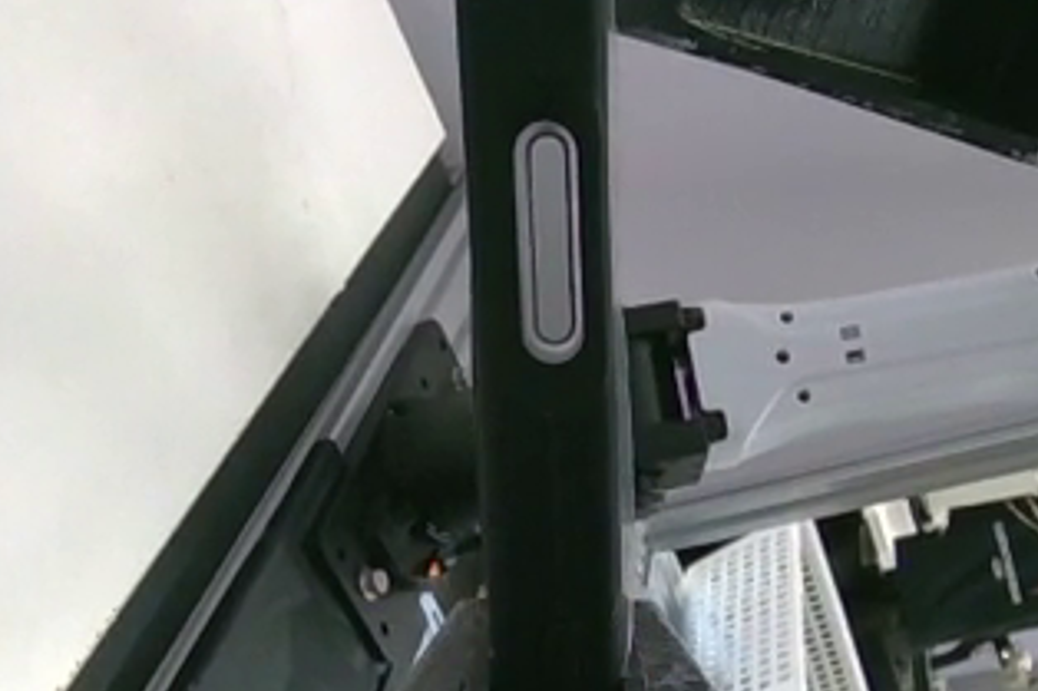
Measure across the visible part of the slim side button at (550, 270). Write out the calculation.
Real span ≈ 1.9 cm
Edges: (543, 123), (555, 361)
Span in the image = √((555 − 543)² + (361 − 123)²) = 238 px
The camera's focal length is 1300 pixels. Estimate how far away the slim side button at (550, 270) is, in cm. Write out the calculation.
Depth = focal length × real span ÷ span in the image = 1300 × 1.9 ÷ 238 = 10.4 cm
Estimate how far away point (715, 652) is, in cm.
91.1
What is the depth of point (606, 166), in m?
0.11
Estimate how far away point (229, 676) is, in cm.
44.6
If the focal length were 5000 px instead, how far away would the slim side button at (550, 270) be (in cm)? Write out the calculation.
Depth = focal length × real span ÷ span in the image = 5000 × 1.9 ÷ 238 = 39.9 cm
